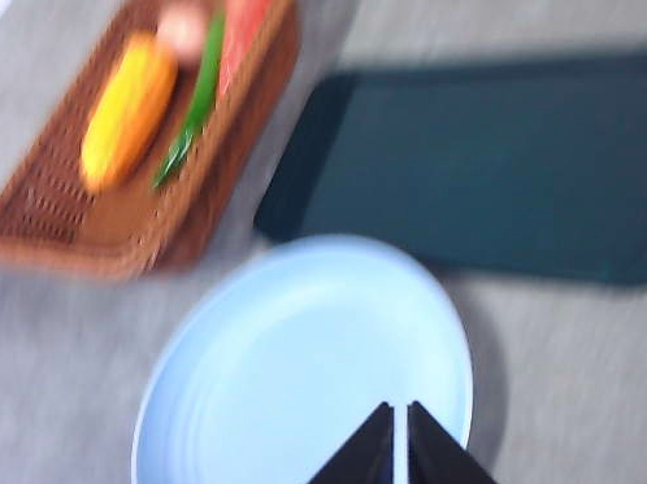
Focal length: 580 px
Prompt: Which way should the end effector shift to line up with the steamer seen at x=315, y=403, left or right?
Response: Steamer not visible.

Prompt: my fingertips and the brown wicker basket seen at x=50, y=216, less than 1 metre apart? (yes/no)
Response: Yes.

Prompt: Where in the image do you see the blue plate, and how far from the camera (in m)?
Response: x=295, y=386, 0.335 metres

